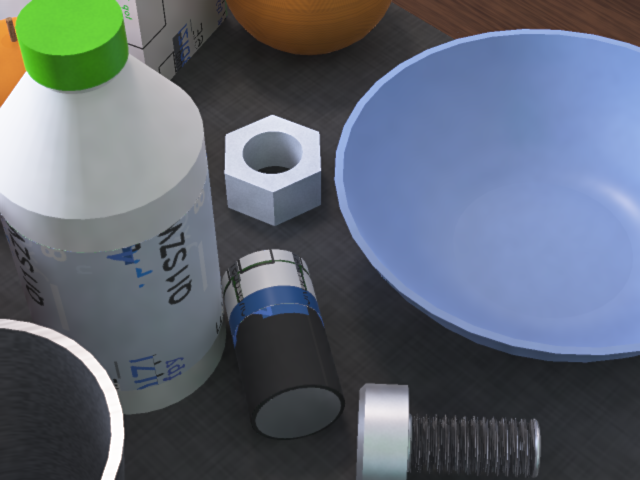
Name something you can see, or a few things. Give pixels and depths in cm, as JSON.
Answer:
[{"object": "battery", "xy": [281, 346], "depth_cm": 40.3}, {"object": "bowl", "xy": [506, 190], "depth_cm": 49.0}]

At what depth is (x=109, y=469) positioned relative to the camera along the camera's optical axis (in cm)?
29.6

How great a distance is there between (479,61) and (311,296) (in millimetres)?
133

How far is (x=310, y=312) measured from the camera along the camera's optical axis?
0.419 metres

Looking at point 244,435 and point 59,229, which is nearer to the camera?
point 59,229

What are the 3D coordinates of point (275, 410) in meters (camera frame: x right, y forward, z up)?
(-0.015, 0.400, -0.057)

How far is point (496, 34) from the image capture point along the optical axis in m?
0.489

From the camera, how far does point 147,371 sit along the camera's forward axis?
0.407 m

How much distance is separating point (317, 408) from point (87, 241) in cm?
10.3

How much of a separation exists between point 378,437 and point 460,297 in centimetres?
9.3

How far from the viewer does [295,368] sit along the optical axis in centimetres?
39.7

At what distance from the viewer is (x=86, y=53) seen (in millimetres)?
325

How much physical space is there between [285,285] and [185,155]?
0.266ft

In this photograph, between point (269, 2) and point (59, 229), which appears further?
point (269, 2)

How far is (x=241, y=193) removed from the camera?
478 millimetres

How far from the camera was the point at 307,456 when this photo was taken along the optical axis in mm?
413

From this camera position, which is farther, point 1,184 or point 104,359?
point 104,359

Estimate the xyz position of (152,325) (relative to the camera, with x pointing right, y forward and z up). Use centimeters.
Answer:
(-5.5, 39.0, -2.8)
